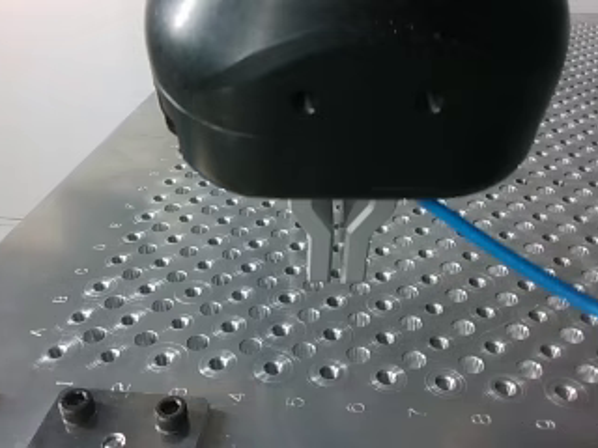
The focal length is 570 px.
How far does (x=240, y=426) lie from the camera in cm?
18.0

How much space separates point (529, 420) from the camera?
182 mm

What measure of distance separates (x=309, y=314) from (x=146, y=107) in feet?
0.89

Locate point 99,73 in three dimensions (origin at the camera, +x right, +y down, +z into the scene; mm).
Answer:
(-454, -343, 1309)

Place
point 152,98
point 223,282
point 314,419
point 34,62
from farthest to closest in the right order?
1. point 34,62
2. point 152,98
3. point 223,282
4. point 314,419

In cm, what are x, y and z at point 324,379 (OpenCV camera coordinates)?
(0.9, 5.5, 19.7)

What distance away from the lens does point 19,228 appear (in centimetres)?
28.4

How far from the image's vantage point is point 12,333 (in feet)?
0.71

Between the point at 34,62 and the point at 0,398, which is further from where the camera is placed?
the point at 34,62

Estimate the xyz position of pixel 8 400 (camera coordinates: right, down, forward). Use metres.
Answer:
(-0.097, 0.059, 0.188)

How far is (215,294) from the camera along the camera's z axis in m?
0.24

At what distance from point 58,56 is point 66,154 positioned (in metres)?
0.25

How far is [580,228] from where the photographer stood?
0.28 metres

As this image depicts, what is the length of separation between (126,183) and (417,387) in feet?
0.68

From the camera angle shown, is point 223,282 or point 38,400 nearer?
point 38,400

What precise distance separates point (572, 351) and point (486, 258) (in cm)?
6.2

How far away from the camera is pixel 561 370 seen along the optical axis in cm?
20.1

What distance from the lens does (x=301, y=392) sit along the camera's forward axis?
0.19 m

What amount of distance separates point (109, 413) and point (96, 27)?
4.057 feet

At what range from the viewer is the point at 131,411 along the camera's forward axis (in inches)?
7.01

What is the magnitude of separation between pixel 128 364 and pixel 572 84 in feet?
1.42

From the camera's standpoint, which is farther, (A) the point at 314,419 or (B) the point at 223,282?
(B) the point at 223,282

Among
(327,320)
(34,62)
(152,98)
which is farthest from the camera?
(34,62)
